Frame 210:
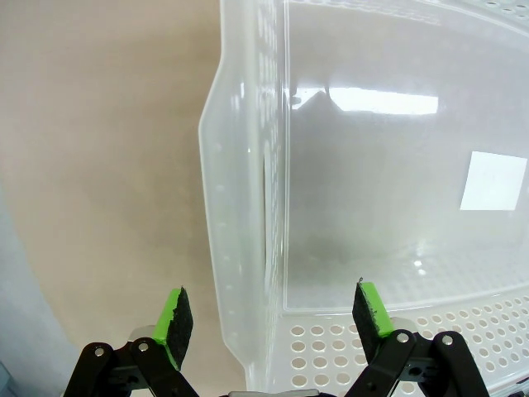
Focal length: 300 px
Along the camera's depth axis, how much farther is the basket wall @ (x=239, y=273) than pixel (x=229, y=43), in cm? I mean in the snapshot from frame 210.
2.4 cm.
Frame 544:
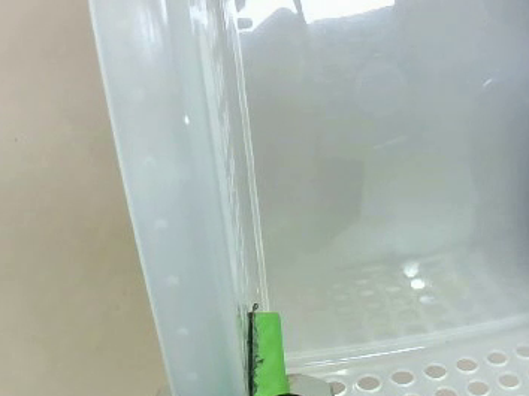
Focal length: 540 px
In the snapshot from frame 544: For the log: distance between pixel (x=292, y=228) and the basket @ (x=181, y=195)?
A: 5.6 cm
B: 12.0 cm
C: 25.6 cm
B
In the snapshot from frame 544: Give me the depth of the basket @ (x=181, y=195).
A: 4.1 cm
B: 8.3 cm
B
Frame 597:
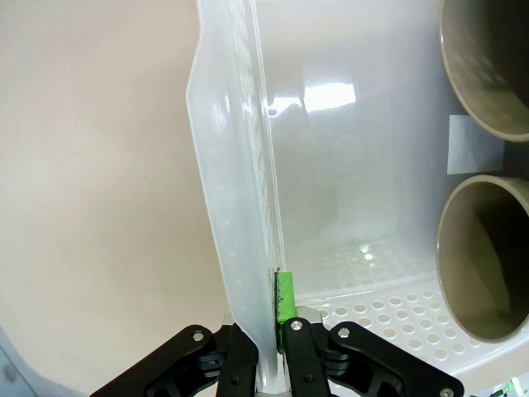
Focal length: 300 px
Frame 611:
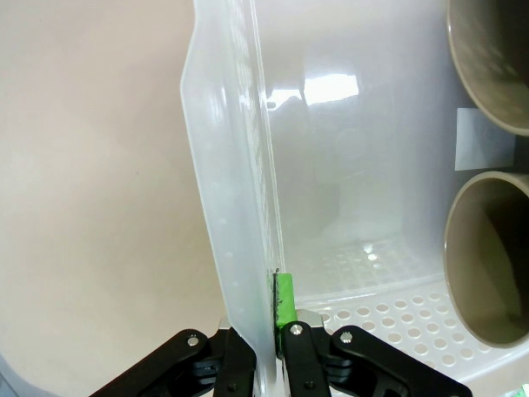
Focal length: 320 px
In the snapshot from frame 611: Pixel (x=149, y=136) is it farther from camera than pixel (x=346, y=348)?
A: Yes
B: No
A
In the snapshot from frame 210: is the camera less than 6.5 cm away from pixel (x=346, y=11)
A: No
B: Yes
A
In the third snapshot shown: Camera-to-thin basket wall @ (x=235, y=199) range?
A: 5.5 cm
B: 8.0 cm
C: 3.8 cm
B
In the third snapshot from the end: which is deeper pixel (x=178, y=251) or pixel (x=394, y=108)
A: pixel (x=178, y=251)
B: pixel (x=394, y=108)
B
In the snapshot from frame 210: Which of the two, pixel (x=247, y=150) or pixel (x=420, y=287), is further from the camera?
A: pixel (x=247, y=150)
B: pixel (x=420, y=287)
B
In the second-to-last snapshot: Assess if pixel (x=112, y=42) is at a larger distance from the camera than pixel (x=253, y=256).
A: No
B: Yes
B
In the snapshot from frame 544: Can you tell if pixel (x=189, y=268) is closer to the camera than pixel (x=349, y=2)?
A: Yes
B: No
A
